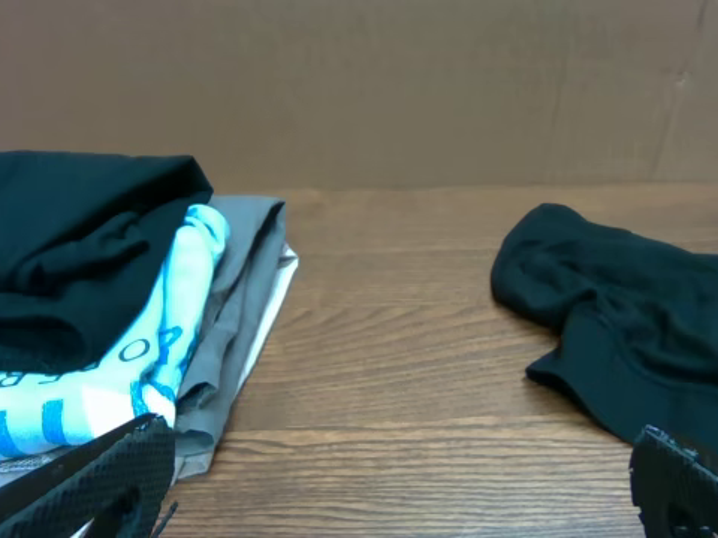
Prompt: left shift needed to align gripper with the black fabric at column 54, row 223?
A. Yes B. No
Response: A.

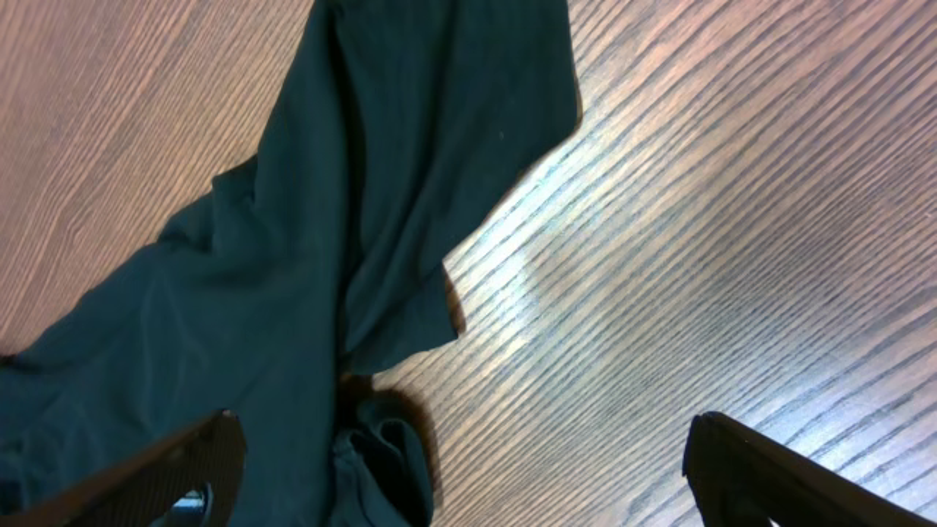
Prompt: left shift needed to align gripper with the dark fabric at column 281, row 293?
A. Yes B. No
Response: A.

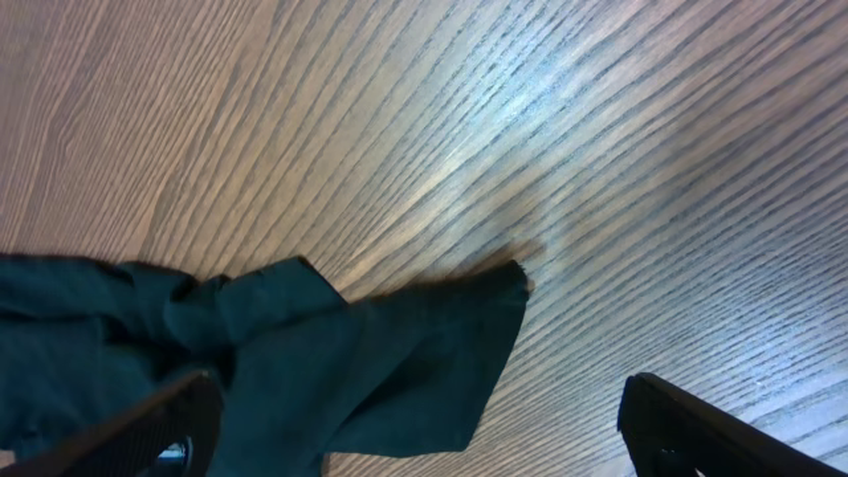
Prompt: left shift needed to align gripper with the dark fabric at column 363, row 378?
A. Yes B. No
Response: A.

